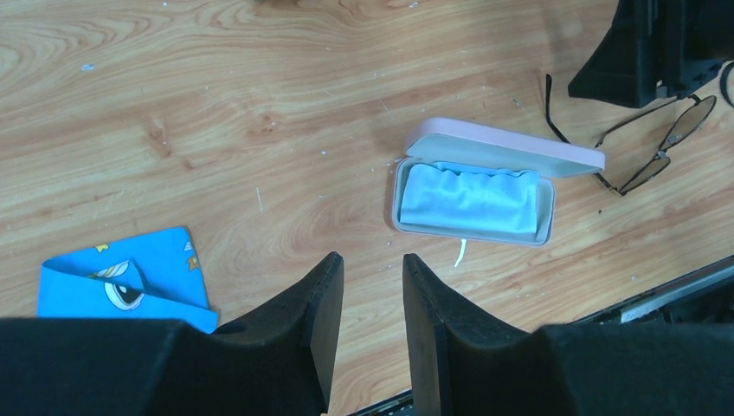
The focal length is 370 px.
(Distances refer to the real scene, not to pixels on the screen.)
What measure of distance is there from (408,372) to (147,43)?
373 millimetres

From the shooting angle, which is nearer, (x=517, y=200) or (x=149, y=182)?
(x=149, y=182)

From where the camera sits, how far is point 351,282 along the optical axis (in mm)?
344

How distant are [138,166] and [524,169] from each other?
0.341m

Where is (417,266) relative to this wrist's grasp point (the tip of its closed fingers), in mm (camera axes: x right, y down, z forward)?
(15, 0, -25)

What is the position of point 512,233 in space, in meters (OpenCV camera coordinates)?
(0.137, 0.021, 0.368)

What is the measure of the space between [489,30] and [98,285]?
0.421 meters

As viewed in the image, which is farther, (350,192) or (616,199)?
(616,199)

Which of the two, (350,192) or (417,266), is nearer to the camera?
(417,266)

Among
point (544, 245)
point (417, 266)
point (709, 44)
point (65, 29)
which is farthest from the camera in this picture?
point (544, 245)

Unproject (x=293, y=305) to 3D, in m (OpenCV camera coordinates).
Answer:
(-0.019, 0.022, 0.090)

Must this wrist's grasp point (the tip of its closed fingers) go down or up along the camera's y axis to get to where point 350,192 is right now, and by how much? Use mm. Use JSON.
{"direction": "up", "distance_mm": 36}

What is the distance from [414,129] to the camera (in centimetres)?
29.4

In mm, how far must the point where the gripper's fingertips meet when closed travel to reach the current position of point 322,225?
196

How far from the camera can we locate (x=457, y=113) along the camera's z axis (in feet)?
1.203

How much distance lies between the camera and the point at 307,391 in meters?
0.074

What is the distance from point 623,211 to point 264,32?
0.408m

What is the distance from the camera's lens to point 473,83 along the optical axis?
0.370m

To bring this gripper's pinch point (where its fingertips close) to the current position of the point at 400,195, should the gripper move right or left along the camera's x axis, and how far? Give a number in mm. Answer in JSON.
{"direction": "right", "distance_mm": 26}

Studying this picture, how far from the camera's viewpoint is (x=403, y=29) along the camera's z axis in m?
0.357

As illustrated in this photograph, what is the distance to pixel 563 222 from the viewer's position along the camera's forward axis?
38.7cm

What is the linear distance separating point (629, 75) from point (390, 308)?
27.5 cm

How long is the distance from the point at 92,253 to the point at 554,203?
1.371 ft

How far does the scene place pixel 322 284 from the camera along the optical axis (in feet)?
0.347

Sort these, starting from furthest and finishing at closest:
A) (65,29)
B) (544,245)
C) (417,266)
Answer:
(544,245)
(65,29)
(417,266)

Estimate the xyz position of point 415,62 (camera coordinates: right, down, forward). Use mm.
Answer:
(41, -143, 359)

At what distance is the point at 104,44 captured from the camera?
12.13 inches
